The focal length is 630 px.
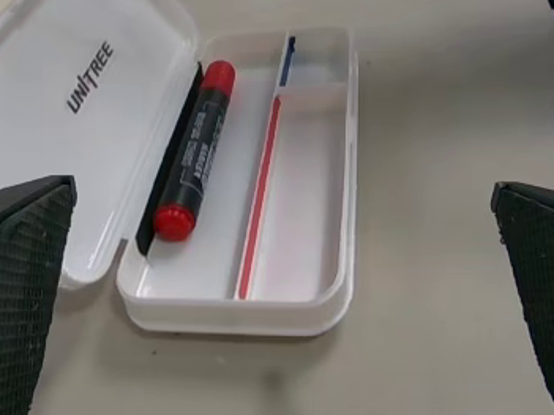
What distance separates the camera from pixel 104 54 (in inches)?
10.63

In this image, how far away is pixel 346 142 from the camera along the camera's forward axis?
27.8cm

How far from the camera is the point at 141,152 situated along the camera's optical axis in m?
0.270

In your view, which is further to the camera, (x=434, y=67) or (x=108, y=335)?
(x=434, y=67)

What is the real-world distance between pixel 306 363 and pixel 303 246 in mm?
48

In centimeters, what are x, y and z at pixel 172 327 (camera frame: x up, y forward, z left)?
(-4.2, 22.2, 3.7)

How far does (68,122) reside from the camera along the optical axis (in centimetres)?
23.9

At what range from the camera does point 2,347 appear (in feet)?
0.238

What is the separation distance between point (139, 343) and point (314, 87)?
158 millimetres

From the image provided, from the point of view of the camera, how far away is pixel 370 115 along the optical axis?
0.970 feet

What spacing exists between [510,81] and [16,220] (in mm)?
282

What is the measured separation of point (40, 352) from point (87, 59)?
7.77 inches

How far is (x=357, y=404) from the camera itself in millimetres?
196

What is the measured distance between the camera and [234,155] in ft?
0.936

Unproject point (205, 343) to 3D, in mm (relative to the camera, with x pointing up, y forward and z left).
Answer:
(-49, 226, 26)

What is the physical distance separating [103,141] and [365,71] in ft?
0.475

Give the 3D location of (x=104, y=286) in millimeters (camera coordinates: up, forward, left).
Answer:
(-31, 244, 68)

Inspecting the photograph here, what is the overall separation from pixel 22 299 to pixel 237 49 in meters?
0.277

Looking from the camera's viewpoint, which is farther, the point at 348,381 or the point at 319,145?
the point at 319,145

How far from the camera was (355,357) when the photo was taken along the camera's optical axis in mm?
209
